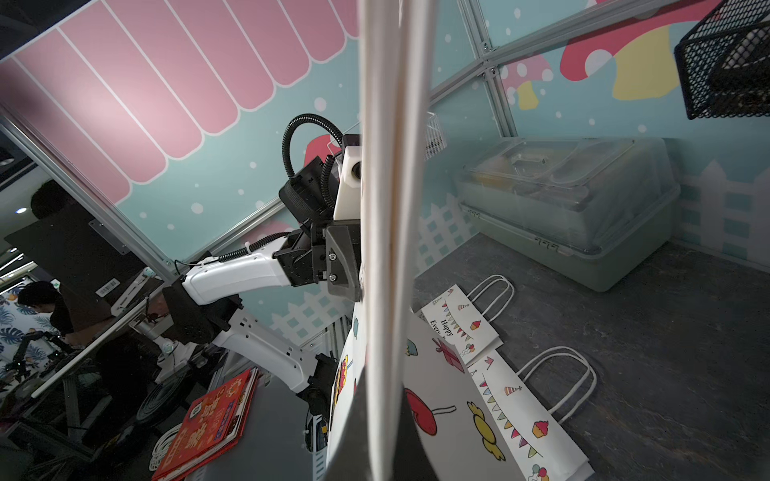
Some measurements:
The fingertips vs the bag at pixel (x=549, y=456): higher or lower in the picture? The fingertips are higher in the picture.
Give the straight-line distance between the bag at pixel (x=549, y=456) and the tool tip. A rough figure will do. I'd put it at 0.44 m.
